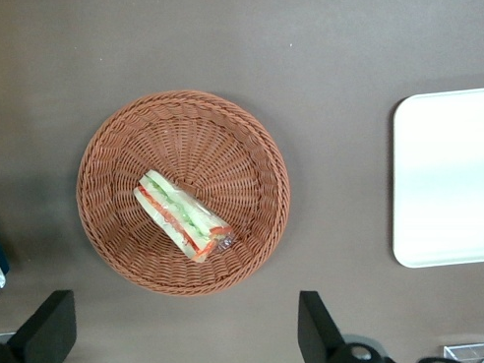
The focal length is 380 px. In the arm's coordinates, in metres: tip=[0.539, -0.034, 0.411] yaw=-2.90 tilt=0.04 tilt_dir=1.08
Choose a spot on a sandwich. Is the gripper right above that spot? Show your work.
Sandwich: pixel (183, 215)
Spot straight below the gripper: (215, 157)
Offset right in the image ≈ -0.040 m
Offset up in the image ≈ -0.064 m
Image right, in the arm's axes = (cos(yaw), sin(yaw)) = (cos(-2.90), sin(-2.90)) = (-0.971, -0.239)
Image up, in the arm's axes = (-sin(yaw), cos(yaw)) = (0.239, -0.971)
Move = offset right · image right + offset up · image up = -0.040 · (-0.971, -0.239) + (-0.064) · (0.239, -0.971) = (0.024, 0.072) m
New position = tip + move = (0.539, -0.034) + (0.024, 0.072) = (0.563, 0.038) m
Distance to move = √(0.024² + 0.072²) = 0.076 m
Lined up (within 0.02 m)? 0.076 ≥ 0.02, so no
